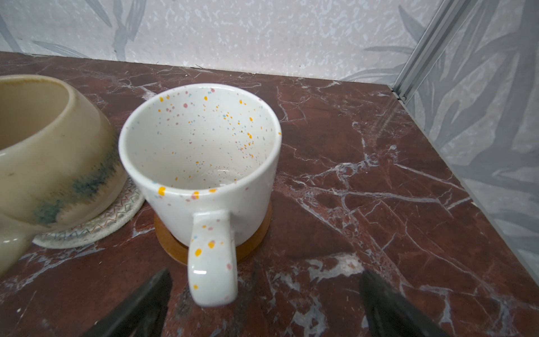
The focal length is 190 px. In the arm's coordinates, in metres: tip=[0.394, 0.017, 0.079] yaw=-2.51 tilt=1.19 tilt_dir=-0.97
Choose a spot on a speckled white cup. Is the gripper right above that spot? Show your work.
Speckled white cup: at (201, 137)
Going straight down, the gripper lands at: (253, 304)
Offset right in the picture ≈ -0.048 m
Offset up in the picture ≈ 0.097 m
Picture right, in the arm's axes = (cos(yaw), sin(yaw)) = (cos(-2.51), sin(-2.51)) = (-0.807, -0.590)
Picture up, in the arm's axes = (-sin(yaw), cos(yaw)) = (0.590, -0.807)
Move = offset right × picture right + offset up × picture up = -0.048 × (-0.807, -0.590) + 0.097 × (0.590, -0.807) = (0.096, -0.050) m
New position = tip + move = (0.394, 0.017) + (0.096, -0.050) = (0.490, -0.033) m
Distance to move = √(0.096² + (-0.050)²) = 0.108 m
Lined up (within 0.02 m)? 0.108 ≥ 0.02, so no
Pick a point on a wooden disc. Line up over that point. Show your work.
Wooden disc: at (175, 248)
Going straight down, the gripper lands at: (253, 304)
Offset right in the picture ≈ -0.066 m
Offset up in the picture ≈ 0.035 m
Picture right, in the arm's axes = (cos(yaw), sin(yaw)) = (cos(-2.51), sin(-2.51)) = (-0.807, -0.590)
Picture up, in the arm's axes = (-sin(yaw), cos(yaw)) = (0.590, -0.807)
Move = offset right × picture right + offset up × picture up = -0.066 × (-0.807, -0.590) + 0.035 × (0.590, -0.807) = (0.074, 0.011) m
New position = tip + move = (0.394, 0.017) + (0.074, 0.011) = (0.468, 0.028) m
Distance to move = √(0.074² + 0.011²) = 0.075 m
Lined up before the move (within 0.02 m)? 0.075 ≥ 0.02, so no
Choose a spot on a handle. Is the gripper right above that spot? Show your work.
Handle: at (212, 269)
Going straight down, the gripper lands at: (253, 304)
Offset right in the picture ≈ -0.020 m
Offset up in the picture ≈ -0.002 m
Picture right, in the arm's axes = (cos(yaw), sin(yaw)) = (cos(-2.51), sin(-2.51)) = (-0.807, -0.590)
Picture up, in the arm's axes = (-sin(yaw), cos(yaw)) = (0.590, -0.807)
Move = offset right × picture right + offset up × picture up = -0.020 × (-0.807, -0.590) + (-0.002) × (0.590, -0.807) = (0.015, 0.013) m
New position = tip + move = (0.394, 0.017) + (0.015, 0.013) = (0.409, 0.030) m
Distance to move = √(0.015² + 0.013²) = 0.01985 m
Lined up (within 0.02 m)? 0.01985 < 0.02, so yes
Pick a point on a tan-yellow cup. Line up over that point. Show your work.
Tan-yellow cup: at (62, 172)
Going straight down, the gripper lands at: (253, 304)
Offset right in the picture ≈ -0.124 m
Offset up in the picture ≈ 0.055 m
Picture right, in the arm's axes = (cos(yaw), sin(yaw)) = (cos(-2.51), sin(-2.51)) = (-0.807, -0.590)
Picture up, in the arm's axes = (-sin(yaw), cos(yaw)) = (0.590, -0.807)
Move = offset right × picture right + offset up × picture up = -0.124 × (-0.807, -0.590) + 0.055 × (0.590, -0.807) = (0.133, 0.029) m
New position = tip + move = (0.394, 0.017) + (0.133, 0.029) = (0.527, 0.046) m
Distance to move = √(0.133² + 0.029²) = 0.136 m
Lined up before the move (within 0.02 m)? 0.136 ≥ 0.02, so no
